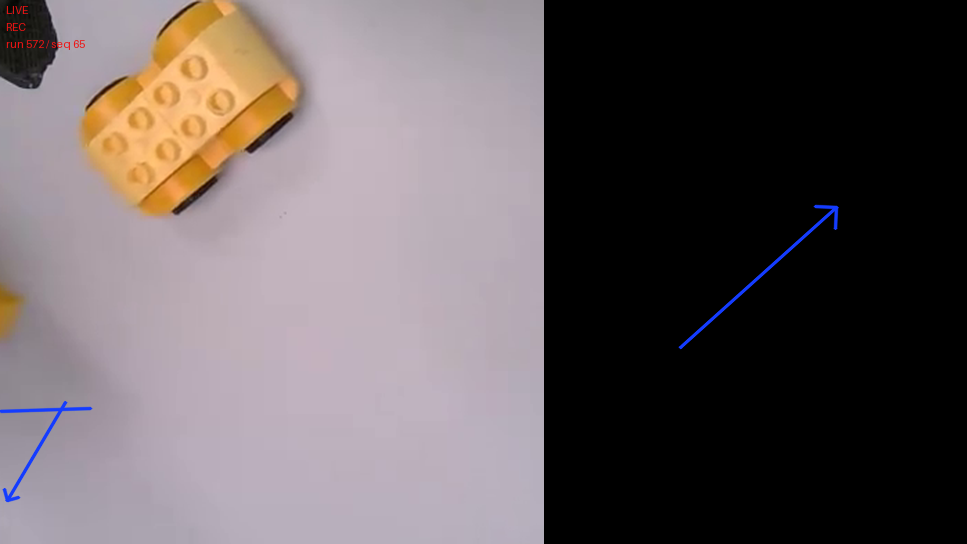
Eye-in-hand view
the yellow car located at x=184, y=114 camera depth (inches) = 8.5
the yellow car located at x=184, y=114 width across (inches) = 2.0
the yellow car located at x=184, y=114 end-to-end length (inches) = 3.5
